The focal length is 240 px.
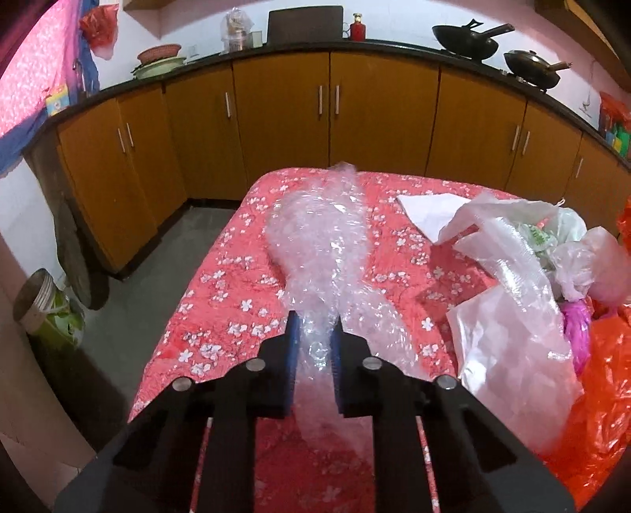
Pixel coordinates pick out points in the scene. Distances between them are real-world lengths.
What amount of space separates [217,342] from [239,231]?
12.1 centimetres

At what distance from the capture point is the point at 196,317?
16.0 cm

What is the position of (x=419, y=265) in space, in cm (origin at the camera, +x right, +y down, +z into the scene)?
(9.0, 0.8, 19.6)

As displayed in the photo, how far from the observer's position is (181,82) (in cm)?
72.1

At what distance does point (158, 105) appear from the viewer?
0.753m

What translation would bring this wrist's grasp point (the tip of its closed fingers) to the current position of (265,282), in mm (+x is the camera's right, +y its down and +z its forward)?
(-39, -14, 55)

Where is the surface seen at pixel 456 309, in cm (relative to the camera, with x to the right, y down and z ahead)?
(9.0, 3.4, 13.4)

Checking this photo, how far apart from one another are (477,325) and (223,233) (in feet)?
0.761

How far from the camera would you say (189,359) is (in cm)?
13.5

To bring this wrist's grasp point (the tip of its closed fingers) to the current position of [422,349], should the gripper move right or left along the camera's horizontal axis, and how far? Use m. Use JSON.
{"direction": "right", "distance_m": 0.071}

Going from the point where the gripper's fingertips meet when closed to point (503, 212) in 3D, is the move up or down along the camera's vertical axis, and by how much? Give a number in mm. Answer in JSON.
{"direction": "up", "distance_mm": 66}

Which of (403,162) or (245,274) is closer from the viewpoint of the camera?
(245,274)

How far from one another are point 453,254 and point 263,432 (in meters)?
0.211

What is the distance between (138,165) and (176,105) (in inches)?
12.54

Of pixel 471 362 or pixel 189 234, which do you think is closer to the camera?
pixel 471 362

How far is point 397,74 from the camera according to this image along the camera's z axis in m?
0.601

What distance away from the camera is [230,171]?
0.999 meters

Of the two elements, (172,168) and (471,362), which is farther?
(172,168)

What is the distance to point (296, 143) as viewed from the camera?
33.73 inches

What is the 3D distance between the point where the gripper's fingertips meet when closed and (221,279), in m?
0.096

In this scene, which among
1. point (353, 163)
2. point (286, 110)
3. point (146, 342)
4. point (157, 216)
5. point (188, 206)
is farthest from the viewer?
point (188, 206)

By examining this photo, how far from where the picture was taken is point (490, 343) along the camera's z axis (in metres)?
0.106

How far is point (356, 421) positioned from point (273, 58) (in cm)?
96.0

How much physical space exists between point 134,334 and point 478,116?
1.445 m

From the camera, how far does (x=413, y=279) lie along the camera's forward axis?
184mm

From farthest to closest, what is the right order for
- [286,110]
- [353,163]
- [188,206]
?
[188,206], [353,163], [286,110]

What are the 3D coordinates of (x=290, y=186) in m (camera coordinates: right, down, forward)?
(-0.030, -0.085, 0.285)
